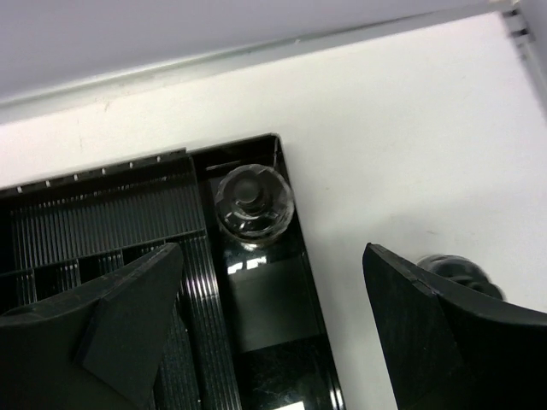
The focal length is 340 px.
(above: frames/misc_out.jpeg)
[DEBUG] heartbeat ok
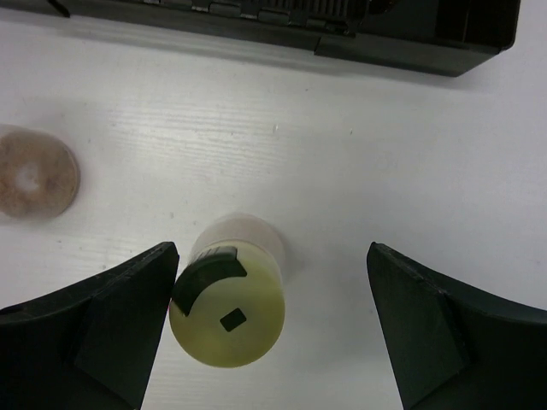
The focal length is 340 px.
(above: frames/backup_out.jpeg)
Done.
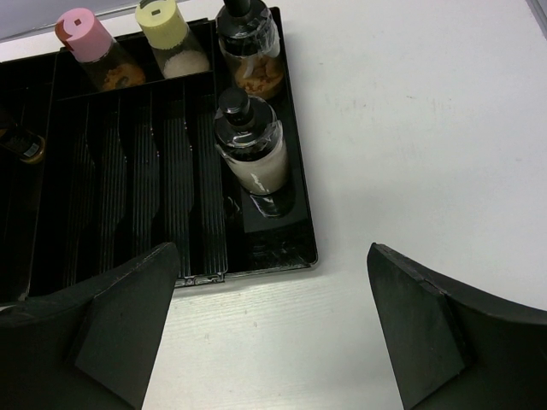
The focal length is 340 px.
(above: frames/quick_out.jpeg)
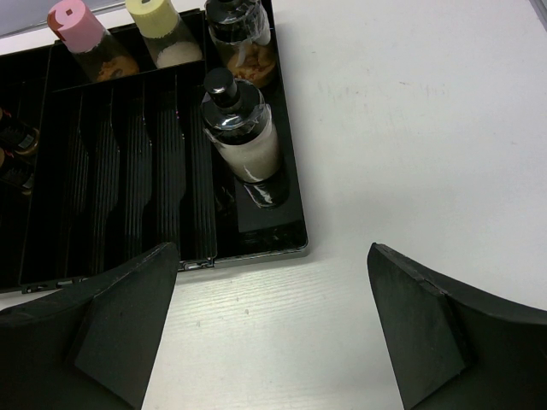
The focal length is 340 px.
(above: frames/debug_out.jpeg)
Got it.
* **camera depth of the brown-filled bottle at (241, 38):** 34.9 cm
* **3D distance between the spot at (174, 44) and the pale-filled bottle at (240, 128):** 18.8 cm
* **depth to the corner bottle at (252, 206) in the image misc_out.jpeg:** 23.1 cm
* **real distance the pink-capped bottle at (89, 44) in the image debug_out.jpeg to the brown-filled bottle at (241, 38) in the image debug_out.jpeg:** 18.3 cm
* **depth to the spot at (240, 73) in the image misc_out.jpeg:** 39.7 cm
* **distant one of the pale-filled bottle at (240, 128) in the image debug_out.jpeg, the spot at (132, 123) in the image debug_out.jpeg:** the spot at (132, 123) in the image debug_out.jpeg
